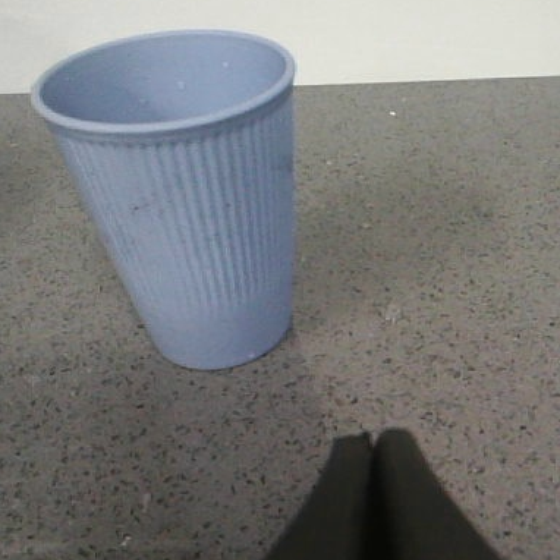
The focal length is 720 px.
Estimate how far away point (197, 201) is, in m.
0.22
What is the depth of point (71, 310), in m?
0.31
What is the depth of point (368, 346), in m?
0.28
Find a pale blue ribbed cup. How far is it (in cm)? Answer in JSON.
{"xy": [170, 123], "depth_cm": 20.1}
